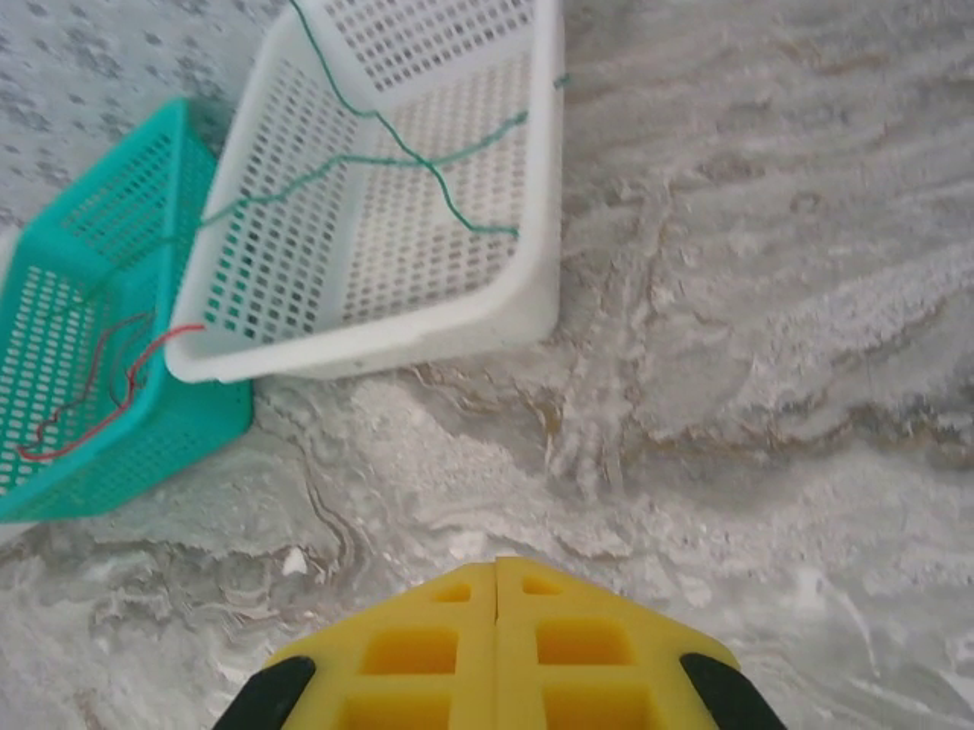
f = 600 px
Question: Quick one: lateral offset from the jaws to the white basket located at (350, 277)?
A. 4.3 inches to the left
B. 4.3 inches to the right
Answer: A. 4.3 inches to the left

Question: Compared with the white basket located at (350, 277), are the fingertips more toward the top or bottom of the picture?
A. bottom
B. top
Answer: A. bottom

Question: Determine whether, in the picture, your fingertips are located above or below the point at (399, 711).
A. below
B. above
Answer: B. above

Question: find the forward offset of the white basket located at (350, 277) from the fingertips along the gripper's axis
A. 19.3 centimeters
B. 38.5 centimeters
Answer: B. 38.5 centimeters

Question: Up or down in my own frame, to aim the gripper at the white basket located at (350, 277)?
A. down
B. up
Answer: A. down

